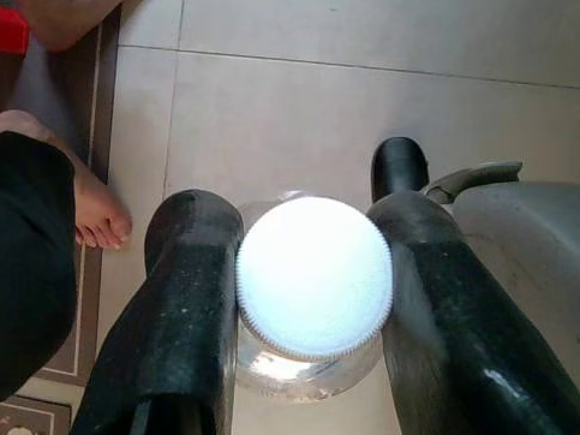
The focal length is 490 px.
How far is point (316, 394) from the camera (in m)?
0.103
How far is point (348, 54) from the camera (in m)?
0.620
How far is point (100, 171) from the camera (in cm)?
67.1
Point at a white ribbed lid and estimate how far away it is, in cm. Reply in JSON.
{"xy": [312, 276], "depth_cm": 8.0}
